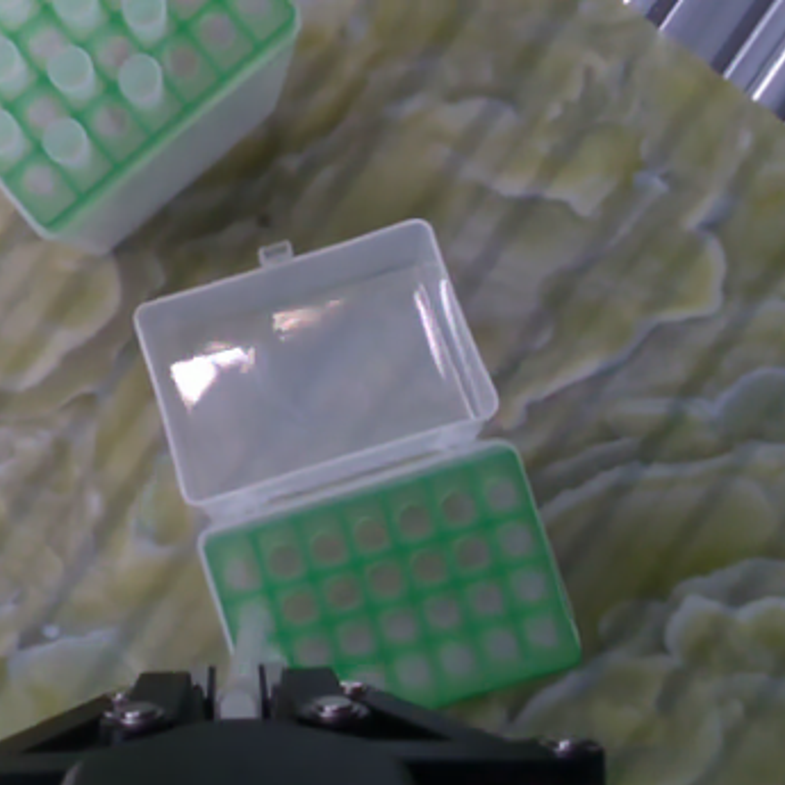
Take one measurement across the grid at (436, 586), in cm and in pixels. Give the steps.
Actual size ≈ 10.7 cm
Edges: (271, 639), (549, 551)
Apparent size = √((549 - 271)² + (639 - 551)²) = 292 px
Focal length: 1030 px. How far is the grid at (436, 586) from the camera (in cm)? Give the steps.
Distance from the camera = focal length × actual size / apparent size = 1030 × 10.7 / 292 = 37.7 cm
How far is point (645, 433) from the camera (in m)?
0.509
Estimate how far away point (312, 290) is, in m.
0.431
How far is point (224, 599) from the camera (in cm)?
37.9
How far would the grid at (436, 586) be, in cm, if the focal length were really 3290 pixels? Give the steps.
Distance from the camera = focal length × actual size / apparent size = 3290 × 10.7 / 292 = 120.6 cm
